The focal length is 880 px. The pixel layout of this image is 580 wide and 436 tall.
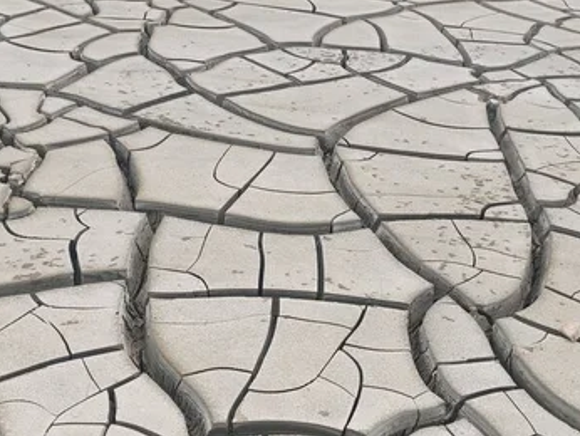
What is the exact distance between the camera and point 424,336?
2041 mm

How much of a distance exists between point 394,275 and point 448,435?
0.59m

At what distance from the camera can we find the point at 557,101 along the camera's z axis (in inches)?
134

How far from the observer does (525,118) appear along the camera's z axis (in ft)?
10.6

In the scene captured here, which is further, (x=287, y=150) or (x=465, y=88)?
(x=465, y=88)

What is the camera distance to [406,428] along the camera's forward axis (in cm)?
177

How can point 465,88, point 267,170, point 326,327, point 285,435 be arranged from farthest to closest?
point 465,88 > point 267,170 > point 326,327 > point 285,435

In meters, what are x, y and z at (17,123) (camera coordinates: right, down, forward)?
(-0.89, -0.31, 2.93)

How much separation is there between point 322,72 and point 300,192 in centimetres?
100

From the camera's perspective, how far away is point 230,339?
1.99 meters

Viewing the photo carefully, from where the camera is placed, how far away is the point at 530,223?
256 centimetres

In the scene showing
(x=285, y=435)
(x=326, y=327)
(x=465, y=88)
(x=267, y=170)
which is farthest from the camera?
(x=465, y=88)

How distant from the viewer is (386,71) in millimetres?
3566

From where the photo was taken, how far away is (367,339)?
6.61ft

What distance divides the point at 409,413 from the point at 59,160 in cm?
145

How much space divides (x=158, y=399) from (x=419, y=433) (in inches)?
21.3

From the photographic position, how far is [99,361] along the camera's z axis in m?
1.89

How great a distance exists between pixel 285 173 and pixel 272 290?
0.64 m

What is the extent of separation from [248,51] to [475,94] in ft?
3.08

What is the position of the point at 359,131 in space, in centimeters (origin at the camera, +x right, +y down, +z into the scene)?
(24, -30, 304)

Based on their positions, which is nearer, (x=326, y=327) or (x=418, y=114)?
(x=326, y=327)

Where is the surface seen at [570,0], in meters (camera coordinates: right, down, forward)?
(1.52, -1.17, 4.78)
